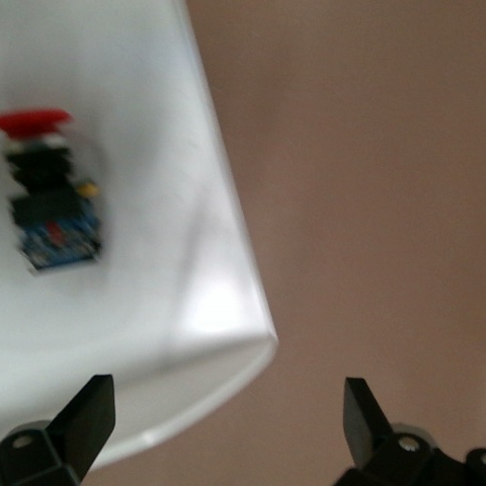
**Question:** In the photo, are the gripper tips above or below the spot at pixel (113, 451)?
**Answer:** above

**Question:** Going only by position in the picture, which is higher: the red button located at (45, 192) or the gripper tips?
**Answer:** the red button located at (45, 192)

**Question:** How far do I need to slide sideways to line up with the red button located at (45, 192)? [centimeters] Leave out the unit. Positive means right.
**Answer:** -10.9

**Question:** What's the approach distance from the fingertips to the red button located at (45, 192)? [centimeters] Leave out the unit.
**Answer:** 6.6

